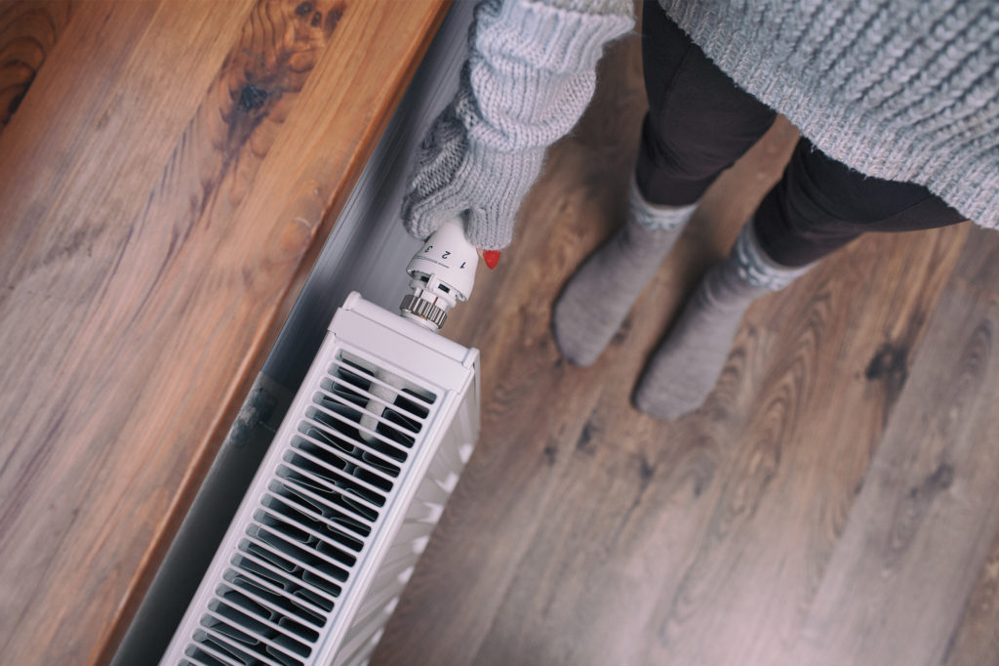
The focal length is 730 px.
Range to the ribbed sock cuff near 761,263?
770 millimeters
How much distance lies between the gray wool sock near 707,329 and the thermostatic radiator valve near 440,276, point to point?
477 millimeters
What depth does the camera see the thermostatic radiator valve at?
546 millimeters
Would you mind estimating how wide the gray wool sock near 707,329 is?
74 millimeters
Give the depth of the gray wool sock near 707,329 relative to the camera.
911 millimeters
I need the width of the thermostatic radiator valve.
50 millimeters
